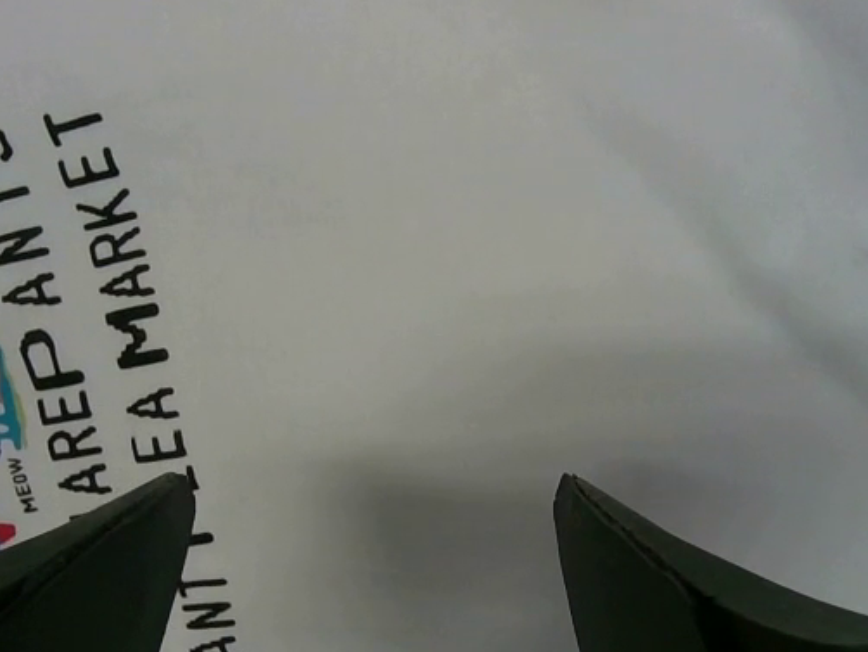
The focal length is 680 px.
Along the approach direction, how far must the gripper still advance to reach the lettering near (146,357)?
about 2.9 in
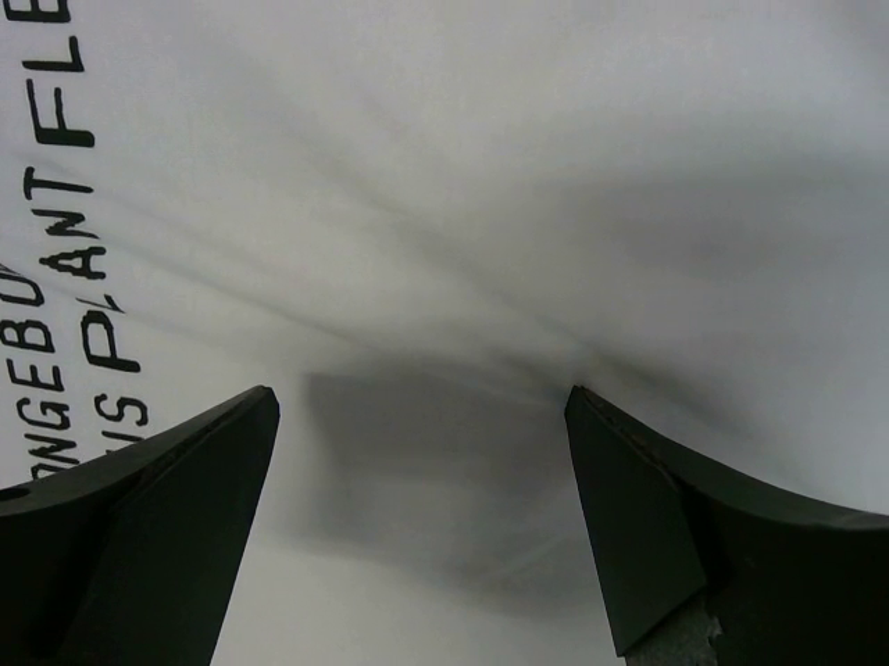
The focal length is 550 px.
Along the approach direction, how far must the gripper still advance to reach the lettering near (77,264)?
about 1.6 in
